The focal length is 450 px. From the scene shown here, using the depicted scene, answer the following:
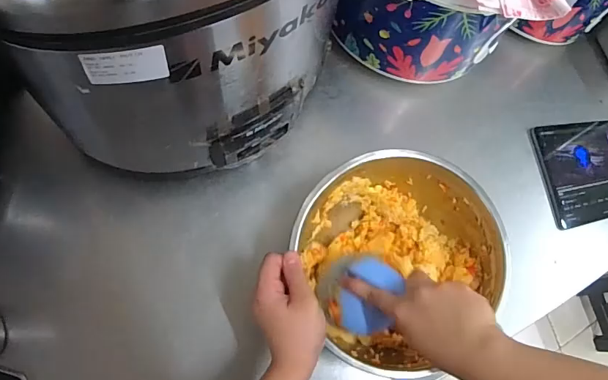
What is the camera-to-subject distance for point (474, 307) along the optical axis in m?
0.348

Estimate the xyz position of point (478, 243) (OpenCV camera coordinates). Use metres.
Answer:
(0.202, 0.062, 0.492)

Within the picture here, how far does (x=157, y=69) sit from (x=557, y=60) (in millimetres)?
686

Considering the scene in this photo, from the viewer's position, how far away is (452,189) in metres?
0.500

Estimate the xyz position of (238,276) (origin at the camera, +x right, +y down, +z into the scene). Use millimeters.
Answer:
(-80, 102, 533)

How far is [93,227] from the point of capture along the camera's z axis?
52.7cm

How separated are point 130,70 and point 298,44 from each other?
7.19 inches

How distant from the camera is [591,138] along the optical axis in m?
0.629

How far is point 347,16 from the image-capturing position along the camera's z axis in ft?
1.780

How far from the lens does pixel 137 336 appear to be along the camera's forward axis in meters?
0.487

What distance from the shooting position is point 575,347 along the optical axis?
52.00 inches

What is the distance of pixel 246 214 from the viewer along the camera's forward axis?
0.570 meters

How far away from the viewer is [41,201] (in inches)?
20.69

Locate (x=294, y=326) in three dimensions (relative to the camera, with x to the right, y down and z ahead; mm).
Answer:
(-10, 119, 383)
